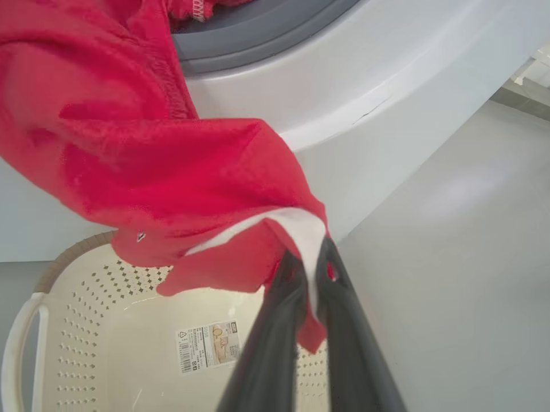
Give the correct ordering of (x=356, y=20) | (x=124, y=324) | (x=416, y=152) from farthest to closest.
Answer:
1. (x=124, y=324)
2. (x=416, y=152)
3. (x=356, y=20)

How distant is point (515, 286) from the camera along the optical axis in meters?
0.587

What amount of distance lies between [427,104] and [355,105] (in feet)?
0.192

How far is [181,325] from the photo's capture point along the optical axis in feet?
1.281

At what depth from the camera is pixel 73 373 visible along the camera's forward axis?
0.302 m

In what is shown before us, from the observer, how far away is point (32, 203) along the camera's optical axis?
27.2 cm

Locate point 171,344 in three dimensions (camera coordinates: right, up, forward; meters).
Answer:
(-0.132, -0.178, 0.377)

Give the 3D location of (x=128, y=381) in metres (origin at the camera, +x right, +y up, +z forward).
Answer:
(-0.171, -0.206, 0.345)

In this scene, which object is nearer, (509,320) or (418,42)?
(418,42)

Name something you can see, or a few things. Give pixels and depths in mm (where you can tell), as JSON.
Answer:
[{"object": "clothes", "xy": [145, 154]}, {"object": "basket", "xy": [88, 298], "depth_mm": 326}]

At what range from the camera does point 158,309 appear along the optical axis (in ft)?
1.289

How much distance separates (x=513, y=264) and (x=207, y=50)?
0.825m

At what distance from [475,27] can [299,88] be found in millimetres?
126

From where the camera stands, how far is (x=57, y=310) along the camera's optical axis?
28.4 centimetres

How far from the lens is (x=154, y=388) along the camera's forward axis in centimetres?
34.9

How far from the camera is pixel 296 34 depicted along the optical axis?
0.556ft

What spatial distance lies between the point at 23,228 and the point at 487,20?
44.2cm

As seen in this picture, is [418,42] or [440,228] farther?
[440,228]
